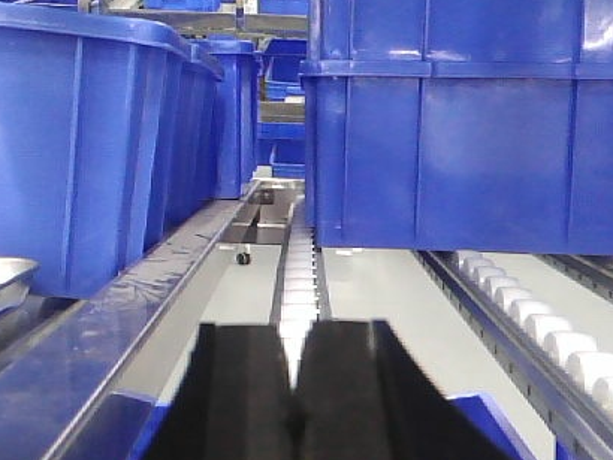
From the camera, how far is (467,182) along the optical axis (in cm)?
65.9

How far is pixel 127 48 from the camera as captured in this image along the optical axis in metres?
0.426

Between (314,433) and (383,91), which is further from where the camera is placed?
(383,91)

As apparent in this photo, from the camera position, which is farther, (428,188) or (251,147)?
(251,147)

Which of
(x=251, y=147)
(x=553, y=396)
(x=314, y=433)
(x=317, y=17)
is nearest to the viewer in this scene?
(x=314, y=433)

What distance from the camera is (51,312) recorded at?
43.1 centimetres

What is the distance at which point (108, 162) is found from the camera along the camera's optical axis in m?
0.437

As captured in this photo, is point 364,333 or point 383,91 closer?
point 364,333

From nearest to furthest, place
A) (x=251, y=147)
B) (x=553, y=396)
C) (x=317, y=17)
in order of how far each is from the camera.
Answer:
(x=553, y=396) → (x=317, y=17) → (x=251, y=147)

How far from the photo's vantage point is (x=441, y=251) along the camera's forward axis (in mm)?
679

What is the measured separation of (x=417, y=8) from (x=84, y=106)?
327mm

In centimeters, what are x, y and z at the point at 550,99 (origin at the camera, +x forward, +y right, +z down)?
(64.2, 21.1, -11.4)

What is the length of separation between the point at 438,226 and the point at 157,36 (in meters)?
0.330

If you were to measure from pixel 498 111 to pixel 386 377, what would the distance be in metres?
0.582

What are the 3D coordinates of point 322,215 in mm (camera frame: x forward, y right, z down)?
(676, 14, -13)

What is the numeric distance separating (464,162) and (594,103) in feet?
0.395

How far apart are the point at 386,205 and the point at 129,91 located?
0.996 feet

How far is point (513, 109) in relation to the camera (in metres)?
0.645

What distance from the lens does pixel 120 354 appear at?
0.299 m

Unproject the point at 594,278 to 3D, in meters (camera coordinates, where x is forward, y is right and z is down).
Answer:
(0.697, 0.264, 0.044)

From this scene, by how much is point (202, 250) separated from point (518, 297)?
0.233m

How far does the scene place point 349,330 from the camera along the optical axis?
0.364ft

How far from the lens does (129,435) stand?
0.282 meters
